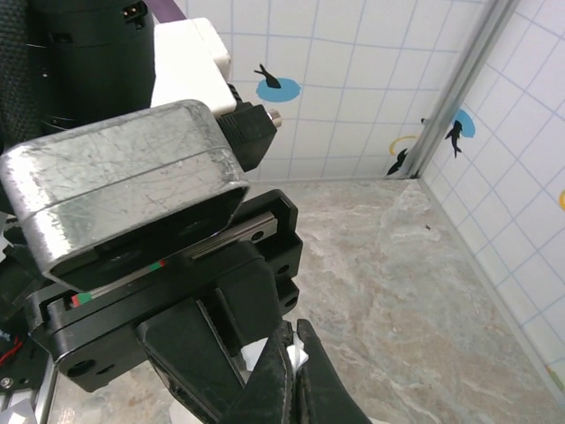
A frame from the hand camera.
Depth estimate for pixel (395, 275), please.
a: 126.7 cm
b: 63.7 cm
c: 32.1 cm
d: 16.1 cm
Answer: b
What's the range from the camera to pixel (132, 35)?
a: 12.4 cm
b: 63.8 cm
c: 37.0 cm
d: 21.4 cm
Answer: a
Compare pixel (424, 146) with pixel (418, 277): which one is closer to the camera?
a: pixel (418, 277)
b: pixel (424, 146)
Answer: a
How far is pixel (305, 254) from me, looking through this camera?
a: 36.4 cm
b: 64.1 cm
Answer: b
